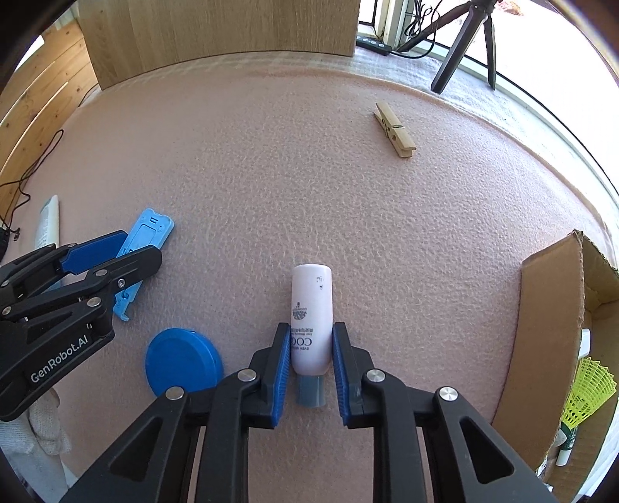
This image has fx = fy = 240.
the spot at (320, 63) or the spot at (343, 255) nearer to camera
The spot at (343, 255), it seems.
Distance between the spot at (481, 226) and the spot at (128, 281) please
They're about 0.227 m apart.
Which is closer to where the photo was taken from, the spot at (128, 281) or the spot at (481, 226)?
The spot at (128, 281) is closest.
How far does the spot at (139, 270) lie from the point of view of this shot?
0.113 m from the camera.
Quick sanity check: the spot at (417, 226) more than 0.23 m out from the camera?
no
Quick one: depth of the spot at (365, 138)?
I'd say 0.158 m.
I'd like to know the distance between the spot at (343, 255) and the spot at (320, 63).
Approximately 0.235 m.
